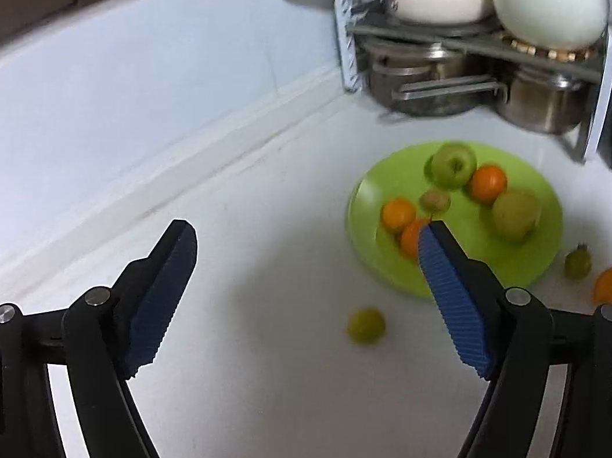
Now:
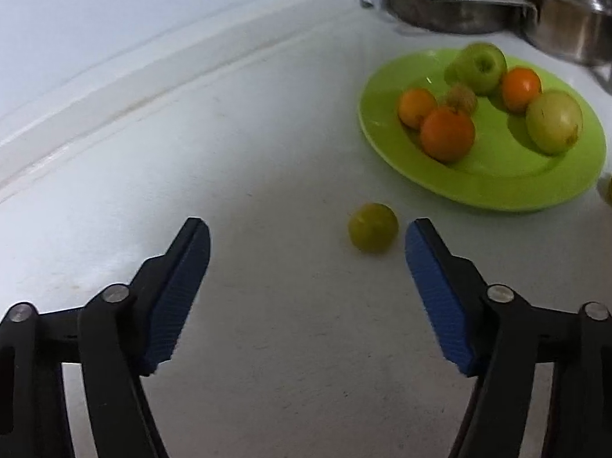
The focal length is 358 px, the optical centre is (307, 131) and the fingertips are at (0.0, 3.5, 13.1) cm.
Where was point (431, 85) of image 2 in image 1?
[410, 191]
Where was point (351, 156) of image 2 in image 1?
[343, 259]
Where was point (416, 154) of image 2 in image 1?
[399, 260]
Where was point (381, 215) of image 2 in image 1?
[372, 315]
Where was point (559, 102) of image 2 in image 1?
[519, 201]
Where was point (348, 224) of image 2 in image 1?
[346, 323]
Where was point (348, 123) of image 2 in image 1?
[339, 224]
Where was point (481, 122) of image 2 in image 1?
[455, 216]
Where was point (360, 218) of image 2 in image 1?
[355, 319]
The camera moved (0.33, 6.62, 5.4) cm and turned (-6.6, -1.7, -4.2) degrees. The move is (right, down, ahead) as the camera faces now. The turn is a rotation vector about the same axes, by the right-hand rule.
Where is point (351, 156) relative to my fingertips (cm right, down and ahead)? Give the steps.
Same point in image 1: (343, 259)
Lens distortion: too large to triangulate
Depth by eye ≈ 27.1 cm
Right of the camera = (x - centre x) × depth / focal length = (351 - 307) × 27.1 / 358 = 3.3 cm
Down from the camera = (y - centre y) × depth / focal length = (156 - 131) × 27.1 / 358 = 1.9 cm
Offset = (right, down, depth) - fingertips = (3.3, 1.9, 27.1) - (0.0, 3.5, 13.1) = (3.3, -1.6, 14.0) cm
If I closed now, would that point be between the fingertips? no
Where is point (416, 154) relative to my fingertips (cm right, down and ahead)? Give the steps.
Same point in image 1: (399, 260)
Lens distortion: too large to triangulate
Depth by eye ≈ 24.5 cm
Right of the camera ≈ 7.7 cm
Down from the camera ≈ 1.7 cm
Offset = (right, down, depth) - fingertips = (7.7, 1.7, 24.5) - (0.0, 3.5, 13.1) = (7.7, -1.8, 11.4) cm
If I closed now, would that point be between the fingertips? no
